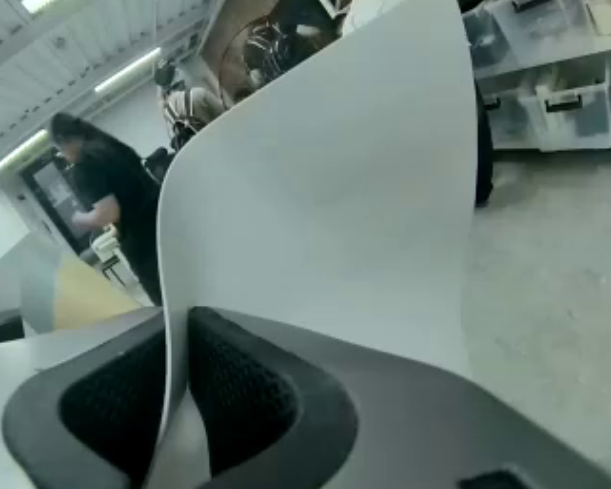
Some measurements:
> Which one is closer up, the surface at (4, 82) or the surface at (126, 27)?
Looks like the surface at (4, 82).
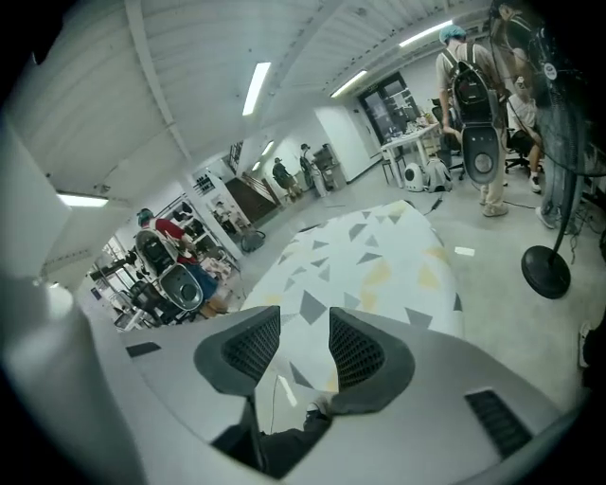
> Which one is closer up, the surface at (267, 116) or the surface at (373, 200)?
Looks like the surface at (373, 200).
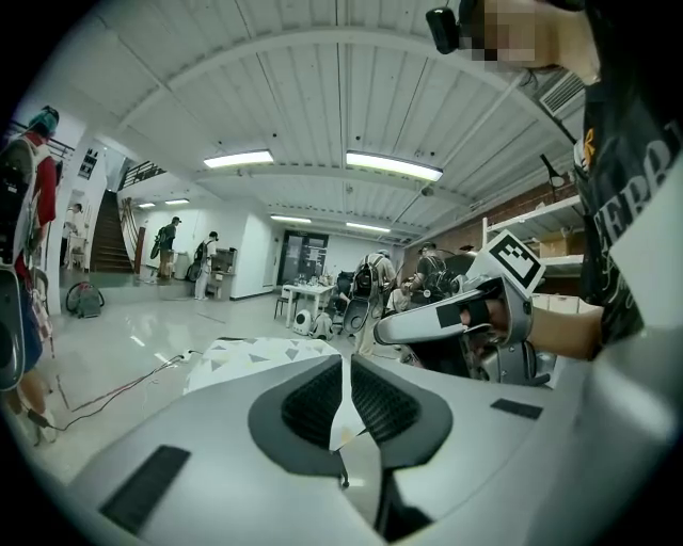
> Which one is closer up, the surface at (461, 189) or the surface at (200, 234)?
Looks like the surface at (461, 189).
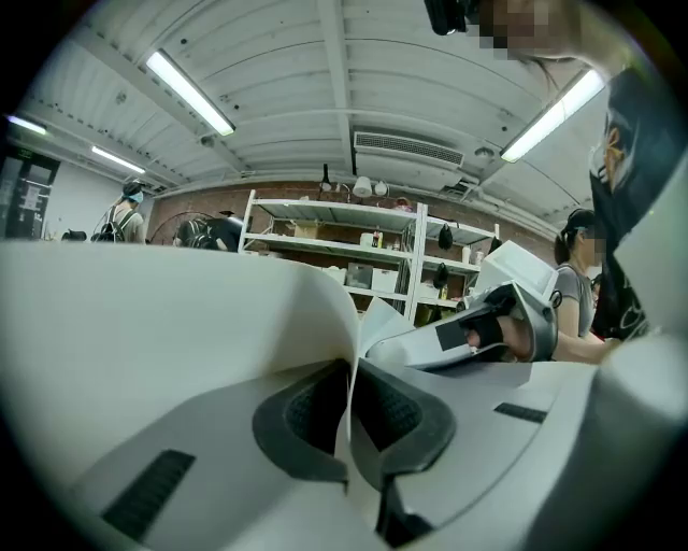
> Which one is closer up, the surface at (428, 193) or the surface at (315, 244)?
Looks like the surface at (315, 244).
